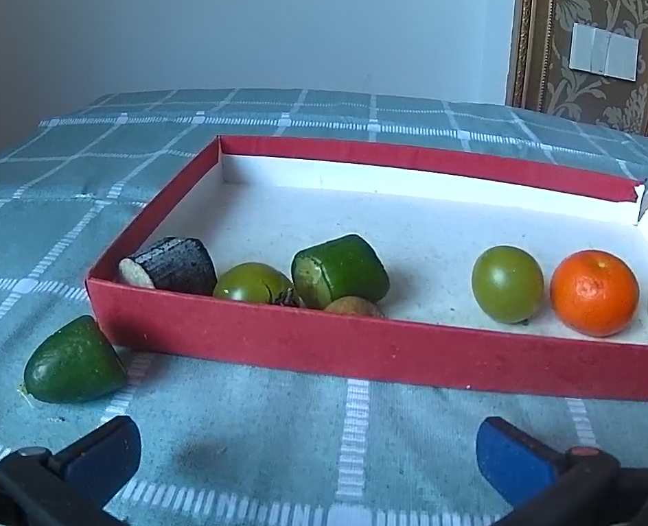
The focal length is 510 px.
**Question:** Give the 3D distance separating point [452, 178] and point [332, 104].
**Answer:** 29.1 centimeters

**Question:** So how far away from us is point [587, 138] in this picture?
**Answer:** 55.7 centimeters

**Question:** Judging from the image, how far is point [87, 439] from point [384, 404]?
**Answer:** 11.2 centimeters

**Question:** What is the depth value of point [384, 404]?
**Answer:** 18.5 centimeters

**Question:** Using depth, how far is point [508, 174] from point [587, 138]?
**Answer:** 31.3 centimeters

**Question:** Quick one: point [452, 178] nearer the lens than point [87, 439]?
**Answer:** No

